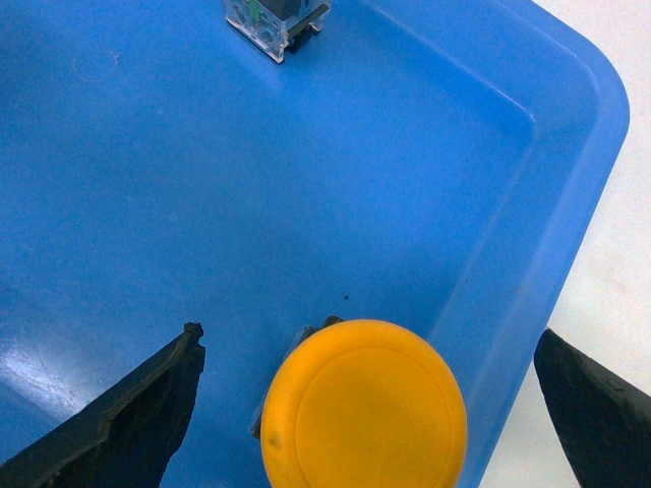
[request] Quick sanity check: is the yellow button at 364,406 closer than 2 centimetres to the end effector tips? (Y/N)
[reply] N
